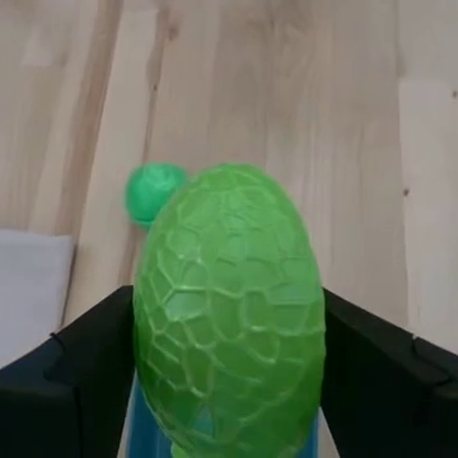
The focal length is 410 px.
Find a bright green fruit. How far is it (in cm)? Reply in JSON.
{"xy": [228, 300], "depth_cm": 7.3}
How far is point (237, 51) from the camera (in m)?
0.343
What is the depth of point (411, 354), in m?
0.066
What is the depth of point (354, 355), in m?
0.076
